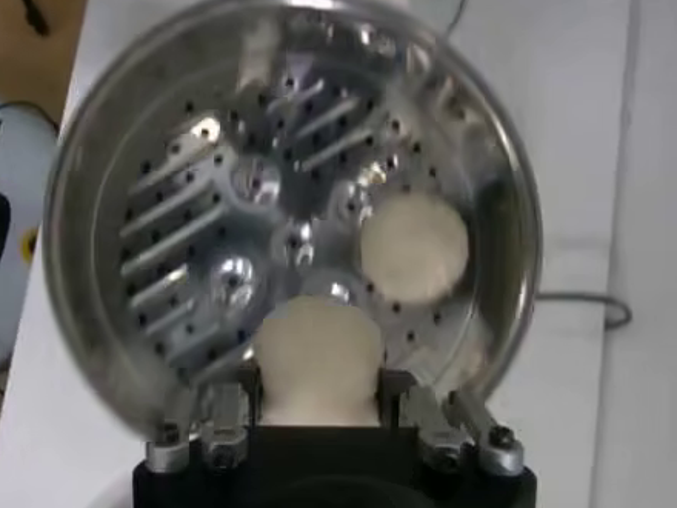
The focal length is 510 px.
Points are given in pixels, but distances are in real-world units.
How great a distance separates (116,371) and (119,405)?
0.038 meters

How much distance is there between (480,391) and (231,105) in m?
0.258

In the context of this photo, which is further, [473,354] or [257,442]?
[473,354]

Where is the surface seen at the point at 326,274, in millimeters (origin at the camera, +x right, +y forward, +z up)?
(-9, 364, -15)

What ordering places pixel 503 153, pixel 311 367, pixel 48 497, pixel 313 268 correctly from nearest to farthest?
pixel 311 367
pixel 503 153
pixel 313 268
pixel 48 497

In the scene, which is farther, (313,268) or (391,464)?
(313,268)

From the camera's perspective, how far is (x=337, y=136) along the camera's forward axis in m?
0.376

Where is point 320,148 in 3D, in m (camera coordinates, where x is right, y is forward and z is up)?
(-0.014, 0.373, 0.078)

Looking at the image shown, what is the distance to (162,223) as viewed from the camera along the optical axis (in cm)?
34.8

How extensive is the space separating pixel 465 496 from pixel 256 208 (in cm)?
26.0

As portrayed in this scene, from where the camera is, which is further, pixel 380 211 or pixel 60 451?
pixel 60 451

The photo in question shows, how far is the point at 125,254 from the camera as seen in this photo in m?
0.340

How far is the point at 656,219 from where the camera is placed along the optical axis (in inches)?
22.72

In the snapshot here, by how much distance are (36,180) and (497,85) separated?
33.46 inches

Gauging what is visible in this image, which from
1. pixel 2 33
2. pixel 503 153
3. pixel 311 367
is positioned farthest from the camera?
pixel 2 33

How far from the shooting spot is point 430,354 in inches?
14.58

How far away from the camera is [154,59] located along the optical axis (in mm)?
304

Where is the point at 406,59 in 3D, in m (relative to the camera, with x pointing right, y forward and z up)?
(0.045, 0.343, 0.130)

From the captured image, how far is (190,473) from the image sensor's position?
0.453 ft

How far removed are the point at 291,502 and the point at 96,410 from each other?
0.407 meters

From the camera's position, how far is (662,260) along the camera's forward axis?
574 mm

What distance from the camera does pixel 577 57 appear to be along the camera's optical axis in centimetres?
58.9

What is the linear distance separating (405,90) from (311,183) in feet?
0.317
